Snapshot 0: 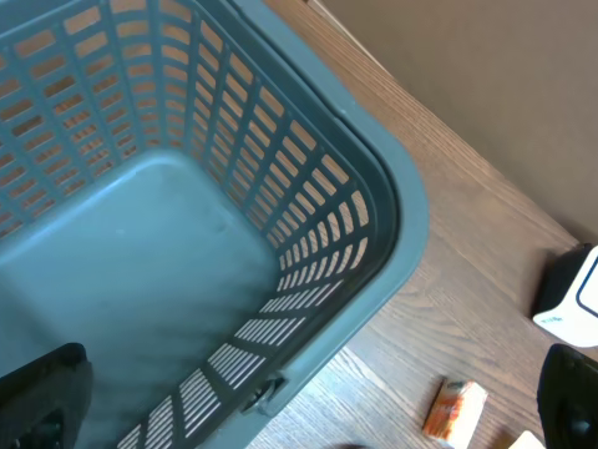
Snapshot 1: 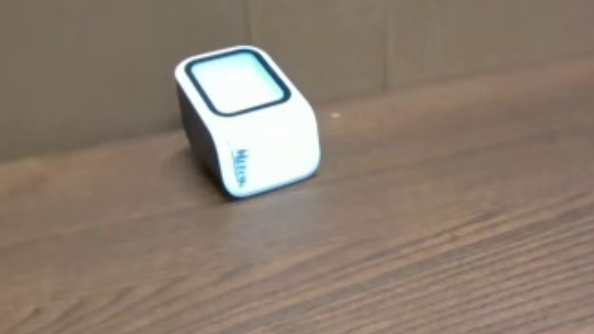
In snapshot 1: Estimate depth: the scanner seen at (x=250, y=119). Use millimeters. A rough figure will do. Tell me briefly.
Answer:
474 millimetres or so.
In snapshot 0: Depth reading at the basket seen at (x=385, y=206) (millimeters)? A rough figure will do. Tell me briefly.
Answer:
About 264 millimetres from the camera.
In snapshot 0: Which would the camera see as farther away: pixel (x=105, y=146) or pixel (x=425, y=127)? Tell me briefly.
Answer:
That would be pixel (x=425, y=127).
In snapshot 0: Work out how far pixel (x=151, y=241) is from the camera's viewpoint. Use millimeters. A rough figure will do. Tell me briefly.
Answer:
Pixel (x=151, y=241) sits about 457 millimetres away.
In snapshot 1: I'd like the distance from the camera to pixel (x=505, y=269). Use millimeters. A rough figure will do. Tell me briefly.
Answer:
394 millimetres or so.
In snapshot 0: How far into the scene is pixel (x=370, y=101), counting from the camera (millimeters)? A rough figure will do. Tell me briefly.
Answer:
Estimated at 626 millimetres.
